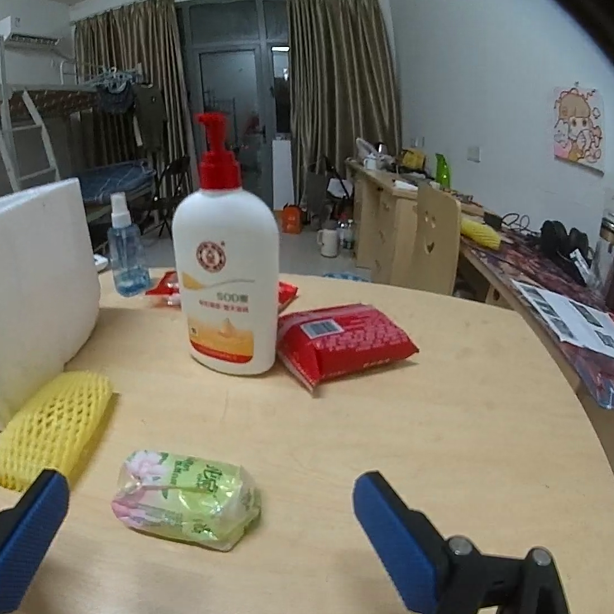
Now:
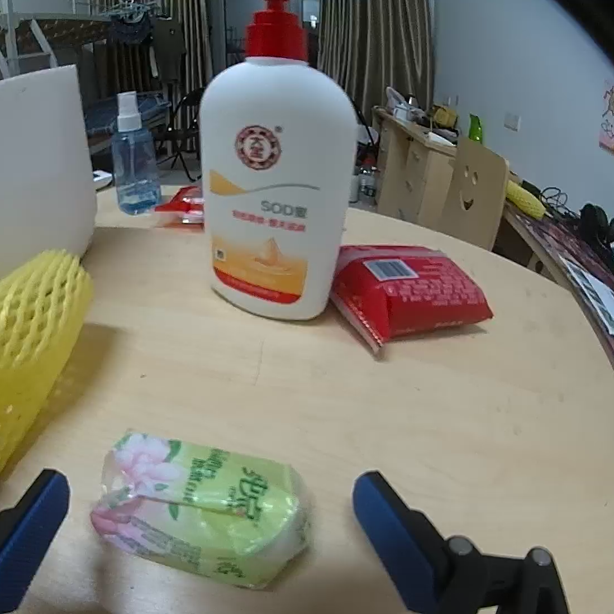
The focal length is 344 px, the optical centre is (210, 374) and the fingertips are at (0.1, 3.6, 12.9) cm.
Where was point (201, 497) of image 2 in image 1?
[180, 481]
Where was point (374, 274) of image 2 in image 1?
[307, 334]
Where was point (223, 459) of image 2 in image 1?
[194, 460]
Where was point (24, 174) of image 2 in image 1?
[47, 272]
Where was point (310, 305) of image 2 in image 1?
[259, 363]
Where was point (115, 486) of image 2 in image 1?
[127, 485]
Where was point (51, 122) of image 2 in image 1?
[62, 229]
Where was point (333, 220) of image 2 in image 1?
[269, 302]
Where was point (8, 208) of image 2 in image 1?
[38, 299]
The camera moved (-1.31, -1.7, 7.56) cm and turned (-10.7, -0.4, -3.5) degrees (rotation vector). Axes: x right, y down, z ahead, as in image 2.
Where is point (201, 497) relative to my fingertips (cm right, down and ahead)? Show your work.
Match in image 1: (180, 481)
Lens distortion: small
Corrected for the turn = (180, 481) rotated by (10.7, 0.4, 3.5) degrees = (179, 412)
Parallax in y = 412 - 497 = -85 px
Pixels from centre = 412 - 374 = 38 px
Depth = (focal length * move down - pixels from centre * move ahead) / parallax = (344 * (-1.7) - 38 * 7.56) / (-85) = (-584.8 - 287.28) / (-85) = -872.08 / (-85) = 10.3 cm
Right of the camera = (x - centre x) * depth / focal length = (201 - 210) * 10.3 / 344 = -0.3 cm
Down from the camera = (y - centre y) * depth / focal length = (497 - 374) * 10.3 / 344 = 3.7 cm
From the fingertips = (right, down, depth) - fingertips = (-0.3, 3.7, 10.3) - (0.1, 3.6, 12.9) = (-0.4, 0.1, -2.6) cm
Between the fingers? maybe
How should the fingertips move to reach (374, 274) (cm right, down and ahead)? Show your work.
Match in image 1: (307, 334)
Lens distortion: too large to triangulate
Depth by eye: about 17.7 cm
Right of the camera: about 9.5 cm
Down from the camera: about -5.8 cm
From the fingertips = (right, down, depth) - fingertips = (9.5, -5.8, 17.7) - (0.1, 3.6, 12.9) = (9.4, -9.4, 4.8) cm
Between the fingers? no
